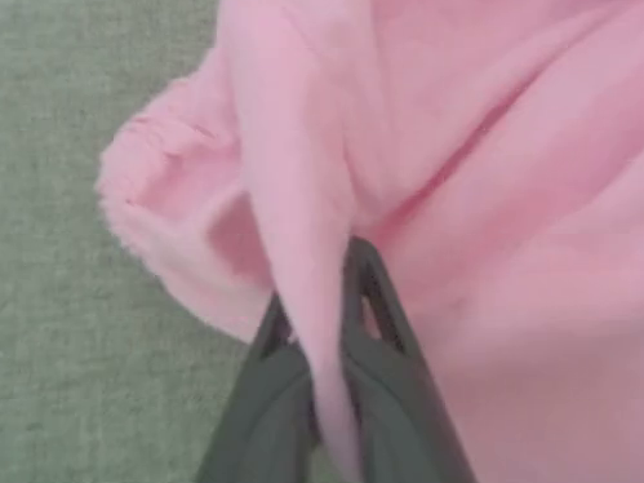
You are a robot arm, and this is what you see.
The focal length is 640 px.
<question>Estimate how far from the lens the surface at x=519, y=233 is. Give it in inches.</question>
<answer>Around 4.6 inches.</answer>
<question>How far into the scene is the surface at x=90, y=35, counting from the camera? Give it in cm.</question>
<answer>Around 15.4 centimetres.</answer>
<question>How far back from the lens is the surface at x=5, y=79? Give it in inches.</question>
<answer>Around 5.8 inches.</answer>
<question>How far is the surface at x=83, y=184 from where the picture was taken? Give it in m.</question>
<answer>Around 0.136 metres.</answer>
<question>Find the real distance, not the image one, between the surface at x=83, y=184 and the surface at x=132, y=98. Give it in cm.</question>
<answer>Around 2.4 centimetres.</answer>
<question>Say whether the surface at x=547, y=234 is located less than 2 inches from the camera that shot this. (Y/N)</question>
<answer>N.</answer>
